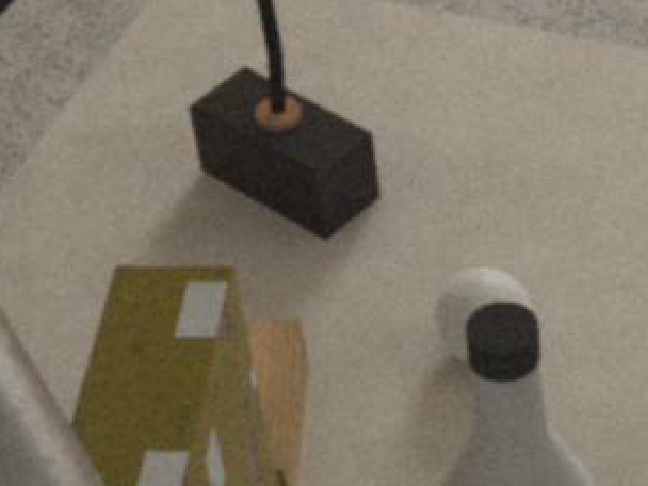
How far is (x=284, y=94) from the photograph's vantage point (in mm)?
1402

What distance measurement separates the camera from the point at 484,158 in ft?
4.75

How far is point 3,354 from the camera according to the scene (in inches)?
21.33

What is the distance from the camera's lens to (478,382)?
91.9 cm

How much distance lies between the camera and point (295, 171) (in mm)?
1383

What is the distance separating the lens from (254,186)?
4.691 ft

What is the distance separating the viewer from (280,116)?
4.606ft

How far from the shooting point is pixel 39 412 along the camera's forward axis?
0.53 m
